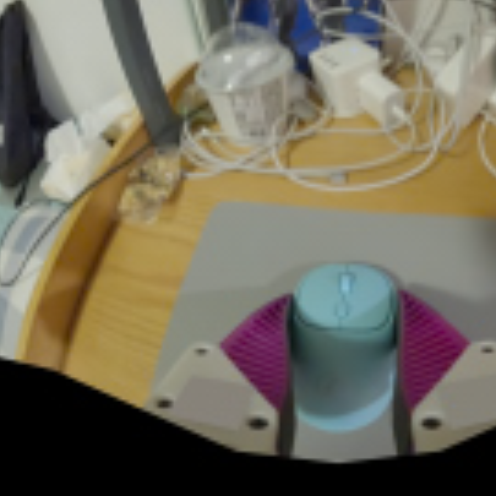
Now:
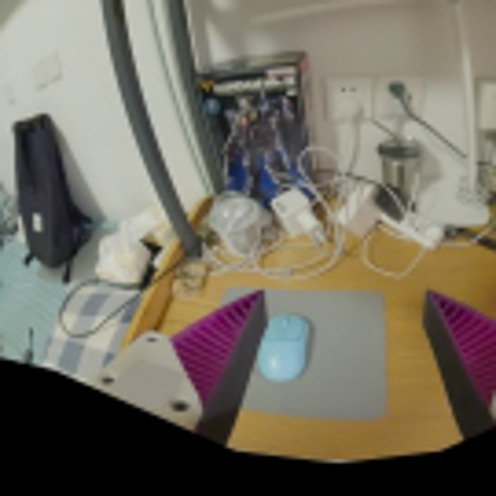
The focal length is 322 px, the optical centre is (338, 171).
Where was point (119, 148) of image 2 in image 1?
[92, 15]
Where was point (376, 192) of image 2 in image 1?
out of view
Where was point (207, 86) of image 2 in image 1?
out of view
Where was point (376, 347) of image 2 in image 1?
out of view
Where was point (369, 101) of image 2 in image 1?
out of view
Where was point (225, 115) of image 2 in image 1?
out of view
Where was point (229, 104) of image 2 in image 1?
out of view
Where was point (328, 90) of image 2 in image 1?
out of view
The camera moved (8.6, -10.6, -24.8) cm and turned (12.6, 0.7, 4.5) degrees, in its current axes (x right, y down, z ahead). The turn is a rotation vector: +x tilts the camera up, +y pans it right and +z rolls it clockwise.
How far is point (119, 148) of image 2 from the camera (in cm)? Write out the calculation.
Match in image 1: (92, 15)
Lens distortion: too large to triangulate
Depth by eye ~ 72.0 cm
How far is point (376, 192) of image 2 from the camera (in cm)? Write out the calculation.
Match in image 1: out of view, so can't triangulate
Depth by eye ~ 54.3 cm
